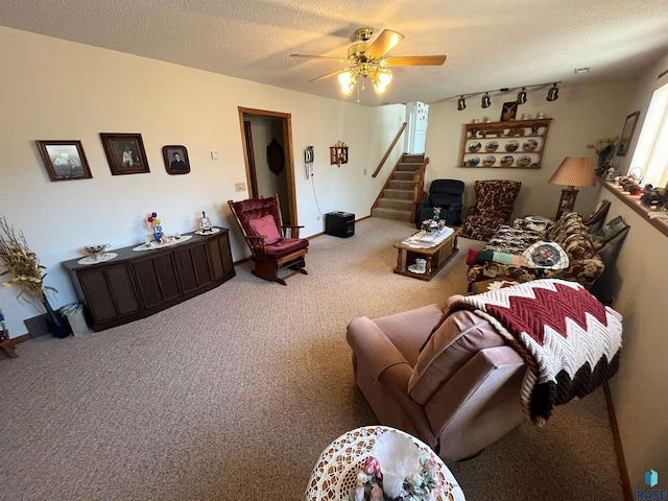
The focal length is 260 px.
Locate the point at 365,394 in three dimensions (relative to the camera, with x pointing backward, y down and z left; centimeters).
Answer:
(-159, 87, -19)

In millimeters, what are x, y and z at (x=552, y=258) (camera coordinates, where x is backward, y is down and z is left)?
(-2088, 63, -1749)

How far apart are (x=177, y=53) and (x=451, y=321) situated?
10.9 feet

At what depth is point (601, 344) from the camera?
982 millimetres

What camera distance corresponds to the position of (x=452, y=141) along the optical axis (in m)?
5.34

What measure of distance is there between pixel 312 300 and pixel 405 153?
5.89m

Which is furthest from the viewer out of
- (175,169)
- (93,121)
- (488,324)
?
(175,169)

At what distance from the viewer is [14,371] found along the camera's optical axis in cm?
200

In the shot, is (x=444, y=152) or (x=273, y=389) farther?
(x=444, y=152)

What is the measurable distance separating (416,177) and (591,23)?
3.73 m

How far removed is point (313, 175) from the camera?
15.7 ft

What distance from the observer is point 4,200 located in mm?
2131

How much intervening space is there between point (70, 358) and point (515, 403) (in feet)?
10.1

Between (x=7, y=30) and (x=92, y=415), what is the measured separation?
286cm

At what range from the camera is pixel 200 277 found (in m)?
3.04

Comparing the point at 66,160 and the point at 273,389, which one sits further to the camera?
the point at 66,160

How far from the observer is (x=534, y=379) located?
0.85 meters

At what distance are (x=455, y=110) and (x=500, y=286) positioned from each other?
14.6ft

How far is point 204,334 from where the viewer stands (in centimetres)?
237

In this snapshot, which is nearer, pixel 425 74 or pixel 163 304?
pixel 163 304

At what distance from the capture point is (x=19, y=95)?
206 cm

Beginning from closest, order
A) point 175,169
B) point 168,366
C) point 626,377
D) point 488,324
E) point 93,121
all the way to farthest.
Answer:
point 488,324, point 626,377, point 168,366, point 93,121, point 175,169

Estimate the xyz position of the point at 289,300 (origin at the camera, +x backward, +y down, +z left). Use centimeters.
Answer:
(-291, 55, 49)
